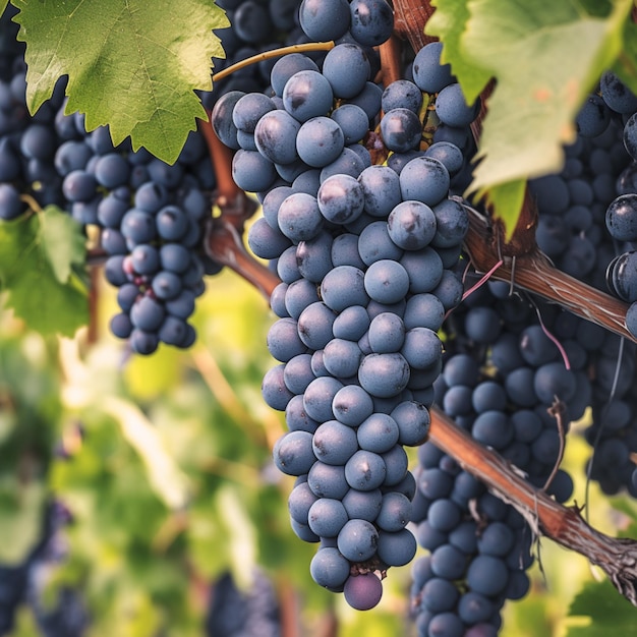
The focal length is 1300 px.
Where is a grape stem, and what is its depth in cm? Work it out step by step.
Location: (273, 55)
Opposite edges: (213, 74), (333, 42)
Size in the image = √((333 - 213)² + (74 - 42)²) = 124 px
Physical size ≈ 3.9 cm
Depth = focal length · physical size / size in the image = 1300 · 3.9 / 124 = 40.9 cm
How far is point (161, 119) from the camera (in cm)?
41.1
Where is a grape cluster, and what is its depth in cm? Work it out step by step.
Location: (351, 287)
Opposite edges: (343, 2), (363, 609)
Size in the image = √((363 - 343)² + (609 - 2)²) = 607 px
Physical size ≈ 17.2 cm
Depth = focal length · physical size / size in the image = 1300 · 17.2 / 607 = 36.8 cm
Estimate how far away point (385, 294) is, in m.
0.36
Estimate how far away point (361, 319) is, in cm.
36.4
